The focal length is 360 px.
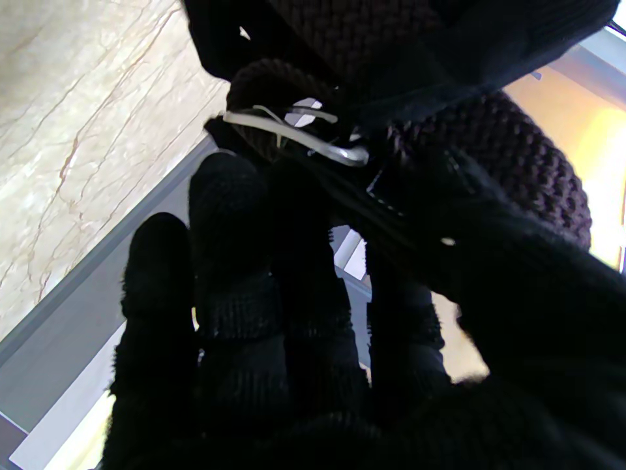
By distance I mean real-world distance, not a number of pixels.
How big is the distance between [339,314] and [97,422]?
36.0cm

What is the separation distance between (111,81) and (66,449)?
33.1cm

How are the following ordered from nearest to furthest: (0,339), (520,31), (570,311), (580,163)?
(570,311)
(520,31)
(0,339)
(580,163)

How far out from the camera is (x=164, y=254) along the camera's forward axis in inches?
3.62

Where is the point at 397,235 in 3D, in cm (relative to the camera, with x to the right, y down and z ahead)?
(2.2, 0.0, 9.2)

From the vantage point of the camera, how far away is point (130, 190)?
40.1cm

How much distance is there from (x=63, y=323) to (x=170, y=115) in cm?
24.8

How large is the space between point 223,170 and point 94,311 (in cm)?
38.1

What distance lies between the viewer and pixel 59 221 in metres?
0.320

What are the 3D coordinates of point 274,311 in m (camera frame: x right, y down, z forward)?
(-0.009, 0.018, 0.085)

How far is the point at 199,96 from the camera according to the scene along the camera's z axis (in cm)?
41.3

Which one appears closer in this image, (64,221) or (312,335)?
(312,335)

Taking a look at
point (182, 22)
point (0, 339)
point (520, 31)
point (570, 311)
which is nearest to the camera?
point (570, 311)

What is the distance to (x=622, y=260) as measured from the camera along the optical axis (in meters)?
0.585

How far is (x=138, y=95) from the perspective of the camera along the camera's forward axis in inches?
12.15

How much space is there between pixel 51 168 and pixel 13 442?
0.260m

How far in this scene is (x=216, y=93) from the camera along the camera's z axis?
1.456 feet

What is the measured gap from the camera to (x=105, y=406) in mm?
350

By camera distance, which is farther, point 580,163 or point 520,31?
point 580,163

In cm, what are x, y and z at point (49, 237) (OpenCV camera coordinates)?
(-23.9, 0.3, 32.2)

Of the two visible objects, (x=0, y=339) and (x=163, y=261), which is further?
(x=0, y=339)

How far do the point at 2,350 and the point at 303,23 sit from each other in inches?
17.15

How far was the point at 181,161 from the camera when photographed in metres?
0.479
